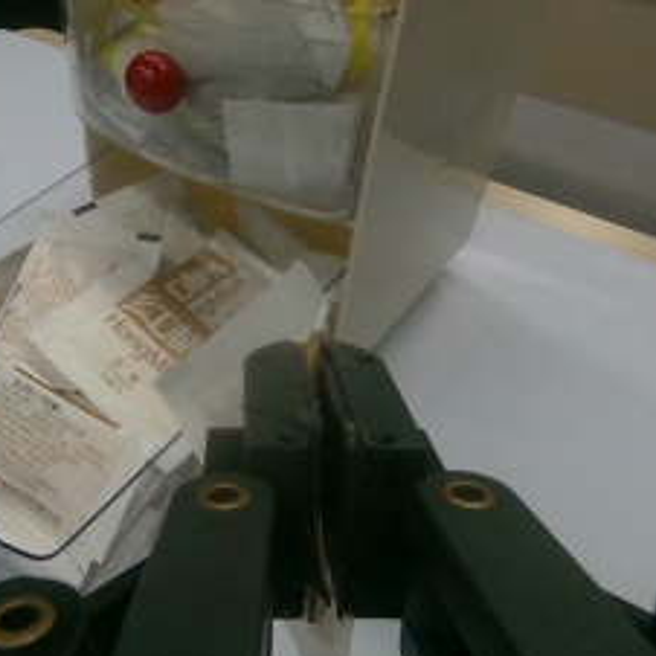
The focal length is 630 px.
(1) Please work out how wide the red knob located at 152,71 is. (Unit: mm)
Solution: 17 mm
